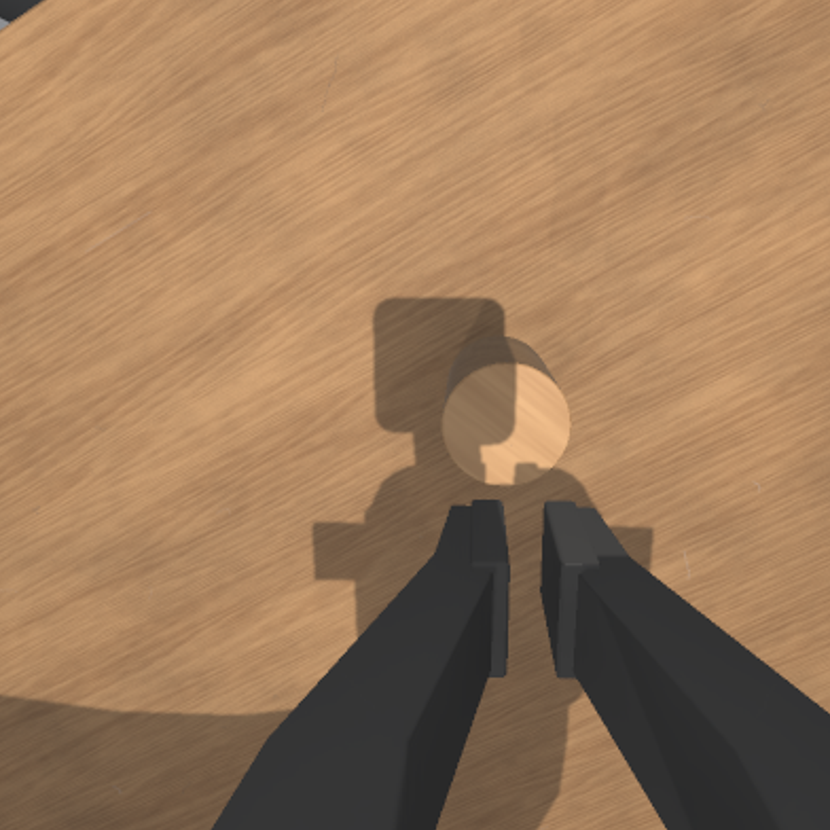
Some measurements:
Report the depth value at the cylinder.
0.172 m
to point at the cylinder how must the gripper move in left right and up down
Left 0.000 m / up 0.010 m
